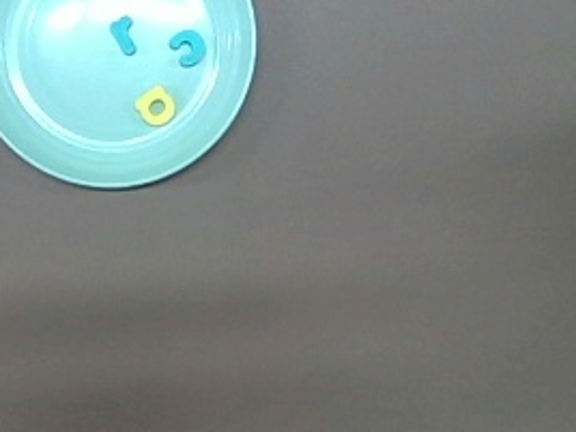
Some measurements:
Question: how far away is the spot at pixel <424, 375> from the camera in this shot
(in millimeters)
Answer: I'd estimate 638 millimeters.

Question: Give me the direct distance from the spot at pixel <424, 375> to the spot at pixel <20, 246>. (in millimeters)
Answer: My estimate is 310 millimeters.

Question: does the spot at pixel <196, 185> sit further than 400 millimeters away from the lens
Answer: Yes.

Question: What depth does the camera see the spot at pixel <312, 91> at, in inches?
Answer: Around 23.5 inches.

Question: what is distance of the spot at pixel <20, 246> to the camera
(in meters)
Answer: 0.581 meters or so.

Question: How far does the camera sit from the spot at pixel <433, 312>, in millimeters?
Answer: The spot at pixel <433, 312> sits about 633 millimeters away.

